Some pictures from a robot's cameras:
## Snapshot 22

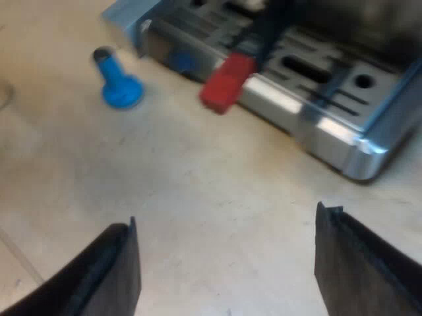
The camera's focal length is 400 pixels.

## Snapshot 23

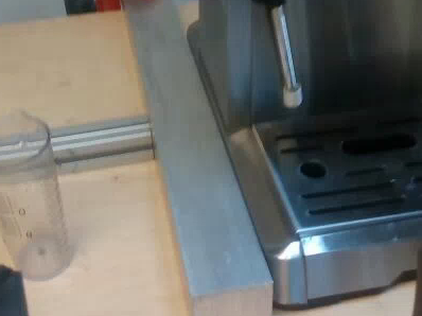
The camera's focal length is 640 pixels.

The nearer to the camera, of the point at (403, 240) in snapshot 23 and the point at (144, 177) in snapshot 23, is the point at (403, 240) in snapshot 23.
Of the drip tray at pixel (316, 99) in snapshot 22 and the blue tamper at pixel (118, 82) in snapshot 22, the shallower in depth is the drip tray.
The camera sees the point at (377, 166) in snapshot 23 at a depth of 445 mm.
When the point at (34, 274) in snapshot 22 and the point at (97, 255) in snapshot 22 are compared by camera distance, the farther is the point at (34, 274) in snapshot 22.
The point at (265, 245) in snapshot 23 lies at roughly 400 mm from the camera.
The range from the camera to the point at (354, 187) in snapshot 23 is 430 mm.
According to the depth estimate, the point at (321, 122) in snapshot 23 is 485 mm from the camera.
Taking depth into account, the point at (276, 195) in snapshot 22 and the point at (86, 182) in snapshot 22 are 207 mm apart.
